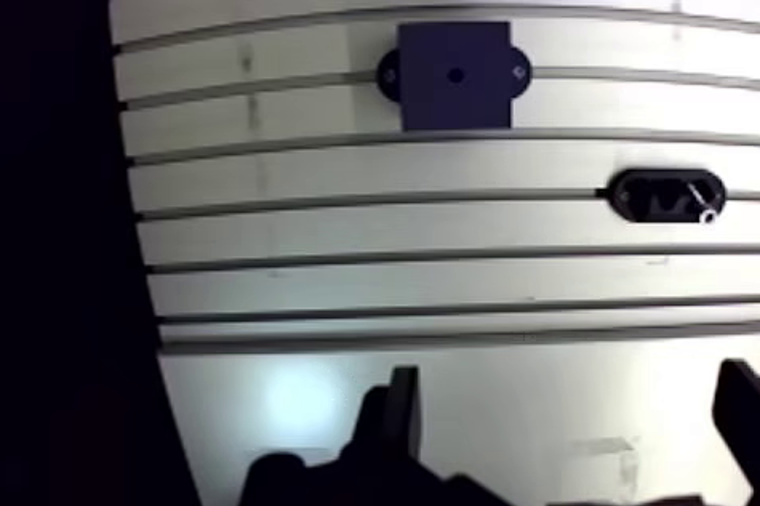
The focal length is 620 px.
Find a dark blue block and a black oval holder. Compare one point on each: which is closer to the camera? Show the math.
Dark blue block: at (453, 74), depth ~ 38.8 cm
Black oval holder: at (669, 194), depth ~ 47.9 cm
Depths: 38.8 < 47.9
Closer to the camera: dark blue block
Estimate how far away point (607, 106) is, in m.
0.465
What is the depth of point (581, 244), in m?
0.512
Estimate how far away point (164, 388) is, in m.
0.560
